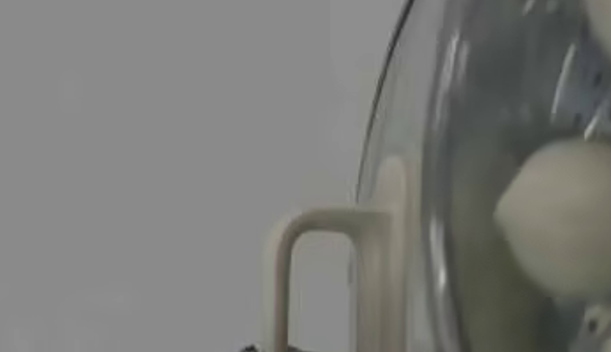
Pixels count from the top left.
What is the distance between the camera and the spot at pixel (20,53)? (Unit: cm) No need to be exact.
The camera is 54 centimetres from the spot at pixel (20,53).
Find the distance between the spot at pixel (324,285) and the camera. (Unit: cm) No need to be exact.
I'd say 55 centimetres.
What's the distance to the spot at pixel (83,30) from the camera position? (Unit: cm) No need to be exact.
Roughly 55 centimetres from the viewpoint.
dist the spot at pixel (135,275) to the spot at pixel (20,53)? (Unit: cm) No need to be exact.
approx 24 centimetres
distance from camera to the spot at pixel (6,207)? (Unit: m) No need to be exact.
Its depth is about 0.52 metres.
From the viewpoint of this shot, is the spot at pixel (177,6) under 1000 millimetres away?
yes
